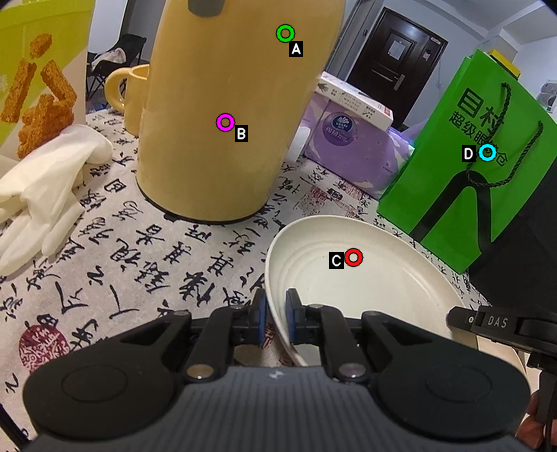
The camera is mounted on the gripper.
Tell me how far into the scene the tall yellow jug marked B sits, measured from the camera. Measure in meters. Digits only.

0.158

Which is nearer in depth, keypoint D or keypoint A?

keypoint A

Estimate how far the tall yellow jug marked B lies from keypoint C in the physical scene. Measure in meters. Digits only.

0.157

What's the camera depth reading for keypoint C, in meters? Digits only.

0.229

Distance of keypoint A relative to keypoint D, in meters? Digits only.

0.279

